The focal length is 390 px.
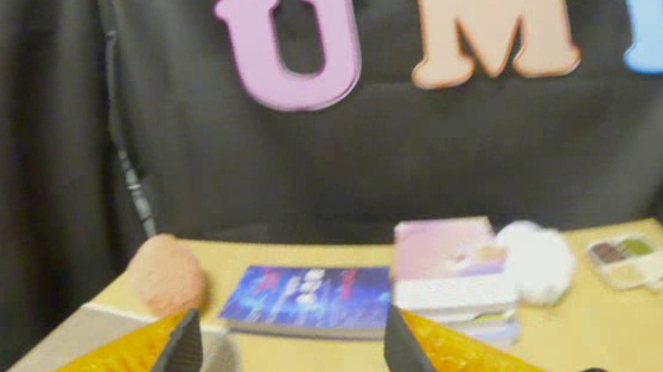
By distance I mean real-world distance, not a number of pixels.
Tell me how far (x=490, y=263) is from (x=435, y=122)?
0.351 meters

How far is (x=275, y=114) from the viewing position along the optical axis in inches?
32.09

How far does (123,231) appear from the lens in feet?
2.957

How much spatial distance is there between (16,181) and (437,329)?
0.823m

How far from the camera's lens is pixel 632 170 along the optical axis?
67.9cm

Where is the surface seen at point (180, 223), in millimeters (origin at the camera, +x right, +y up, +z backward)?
(-386, -115, -948)

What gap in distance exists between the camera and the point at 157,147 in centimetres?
86.7

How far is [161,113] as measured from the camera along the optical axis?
837mm

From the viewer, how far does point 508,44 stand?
2.138ft

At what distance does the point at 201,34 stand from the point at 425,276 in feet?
2.345

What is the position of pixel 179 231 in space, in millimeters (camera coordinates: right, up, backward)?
(-394, -142, -959)

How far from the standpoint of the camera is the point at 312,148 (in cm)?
83.2

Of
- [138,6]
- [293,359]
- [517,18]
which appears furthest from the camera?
[138,6]

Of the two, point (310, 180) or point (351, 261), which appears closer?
point (351, 261)

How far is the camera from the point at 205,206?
922mm

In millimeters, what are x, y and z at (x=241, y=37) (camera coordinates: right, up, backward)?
(-188, 359, -751)

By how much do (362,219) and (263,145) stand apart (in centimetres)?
29.4

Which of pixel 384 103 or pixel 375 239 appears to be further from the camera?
pixel 375 239

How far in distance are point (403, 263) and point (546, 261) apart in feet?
0.717

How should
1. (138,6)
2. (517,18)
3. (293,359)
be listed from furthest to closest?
(138,6) → (517,18) → (293,359)

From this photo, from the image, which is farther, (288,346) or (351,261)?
(351,261)

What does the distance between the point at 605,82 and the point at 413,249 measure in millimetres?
565

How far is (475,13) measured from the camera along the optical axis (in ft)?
2.101
